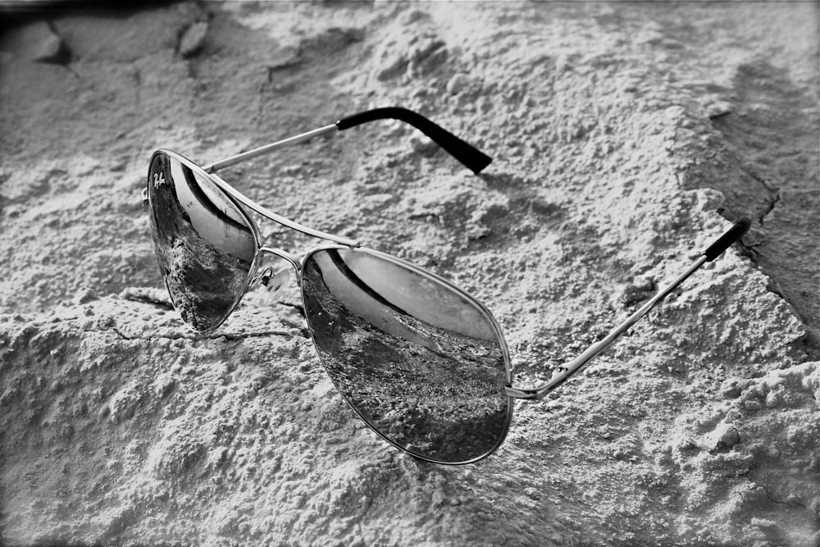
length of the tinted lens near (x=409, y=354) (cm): 7.2
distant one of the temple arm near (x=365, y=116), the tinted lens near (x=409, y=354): temple arm
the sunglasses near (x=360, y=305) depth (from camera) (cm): 32.1
